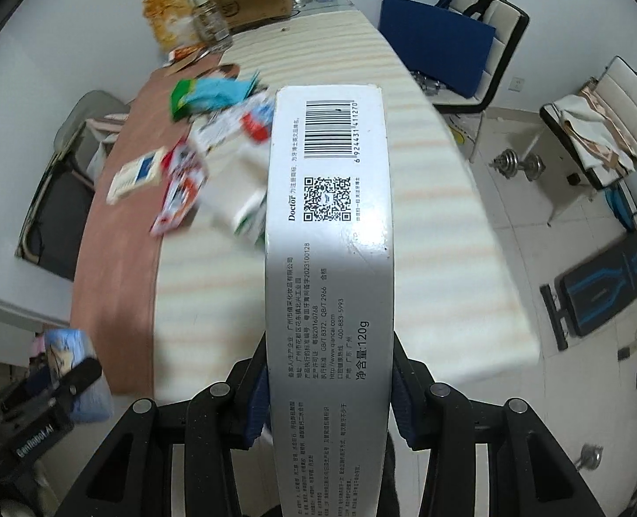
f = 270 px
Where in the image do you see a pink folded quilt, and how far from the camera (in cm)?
Not visible

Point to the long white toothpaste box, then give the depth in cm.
(329,256), 9.5cm

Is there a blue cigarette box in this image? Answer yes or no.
No

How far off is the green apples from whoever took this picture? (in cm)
No green apples in this image

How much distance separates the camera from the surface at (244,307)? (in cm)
28.2

